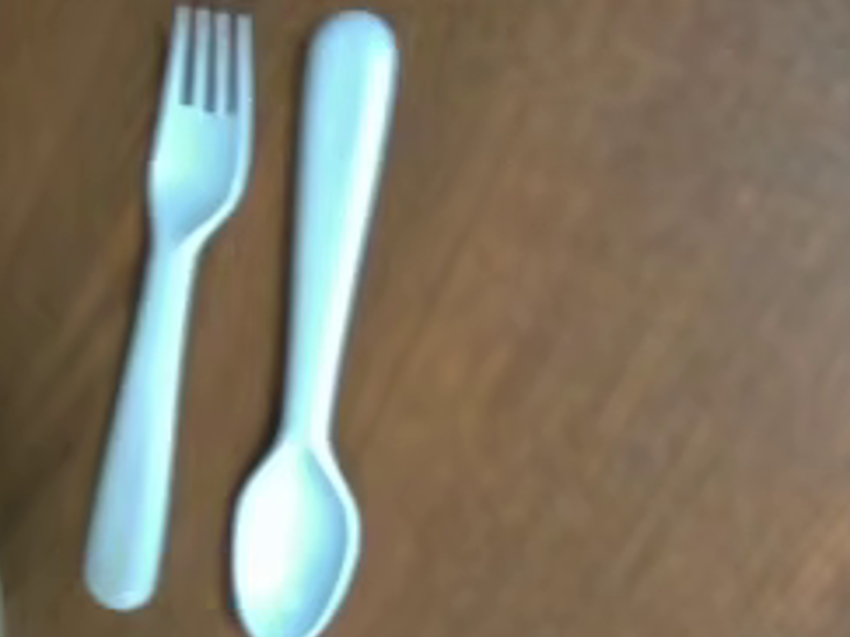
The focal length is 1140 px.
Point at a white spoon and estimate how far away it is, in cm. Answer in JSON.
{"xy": [295, 547], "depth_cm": 29.9}
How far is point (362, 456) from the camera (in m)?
0.298
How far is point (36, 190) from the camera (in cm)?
31.3
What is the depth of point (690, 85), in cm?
25.9
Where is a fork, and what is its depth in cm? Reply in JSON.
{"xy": [201, 145], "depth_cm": 29.1}
